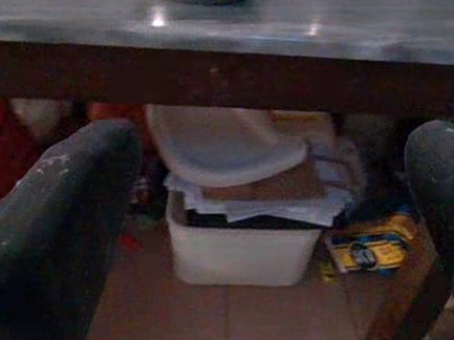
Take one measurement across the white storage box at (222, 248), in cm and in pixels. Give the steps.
Actual size ≈ 29.5 cm
Endpoints: (169, 234), (306, 270)
Size in pixels = √((306 − 169)² + (270 − 234)²) = 142 px
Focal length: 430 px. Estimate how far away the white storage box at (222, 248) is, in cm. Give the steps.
Depth = focal length × actual size / size in pixels = 430 × 29.5 / 142 = 89.3 cm
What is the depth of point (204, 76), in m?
0.386
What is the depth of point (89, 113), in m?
0.937
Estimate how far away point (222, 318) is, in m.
0.855
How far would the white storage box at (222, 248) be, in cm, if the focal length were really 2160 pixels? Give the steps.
Depth = focal length × actual size / size in pixels = 2160 × 29.5 / 142 = 448.7 cm
